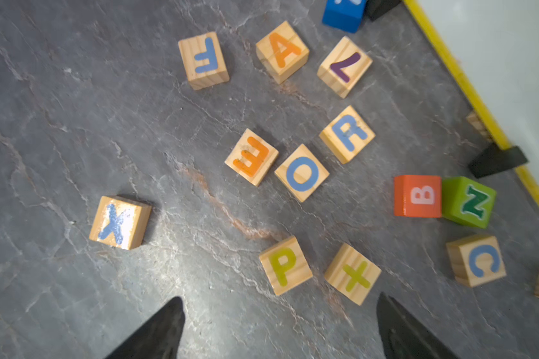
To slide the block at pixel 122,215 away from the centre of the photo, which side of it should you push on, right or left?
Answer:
Right.
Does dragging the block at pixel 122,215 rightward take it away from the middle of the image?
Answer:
No.
